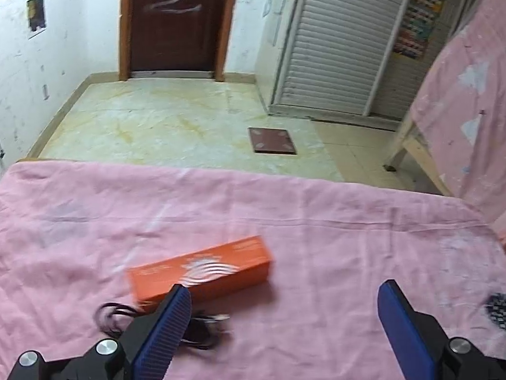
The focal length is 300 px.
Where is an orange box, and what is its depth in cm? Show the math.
Pixel: (217, 271)
Endpoints: (196, 252), (208, 299)
Size in pixels = sqrt((208 - 196)^2 + (299 - 252)^2) = 49 px
Real size: about 3.1 cm
Depth = focal length * real size / size in pixels = 300 * 3.1 / 49 = 19.0 cm
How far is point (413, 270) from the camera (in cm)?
24.3
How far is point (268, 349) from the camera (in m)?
0.172
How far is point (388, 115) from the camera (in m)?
2.281
